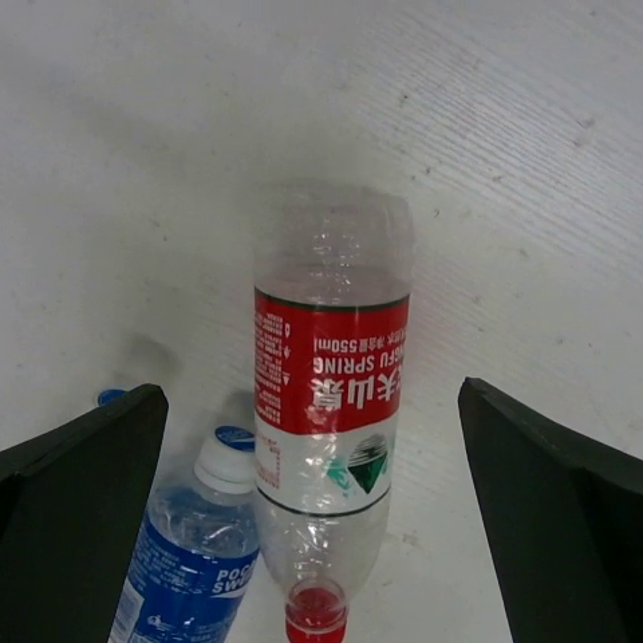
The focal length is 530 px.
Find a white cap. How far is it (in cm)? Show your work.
Position in the image: (224, 468)
Edges: (224, 426), (224, 492)
Apparent span = 492 - 426 = 66 px
Real span ~ 3.1 cm
Depth = focal length * real span / apparent span = 530 * 3.1 / 66 = 24.9 cm
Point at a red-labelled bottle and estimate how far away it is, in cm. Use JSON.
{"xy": [336, 247], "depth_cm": 24.5}
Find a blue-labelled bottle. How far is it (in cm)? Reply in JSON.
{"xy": [197, 543], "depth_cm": 24.5}
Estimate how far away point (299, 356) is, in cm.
19.6
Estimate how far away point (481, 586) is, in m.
0.301
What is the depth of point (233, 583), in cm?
25.4
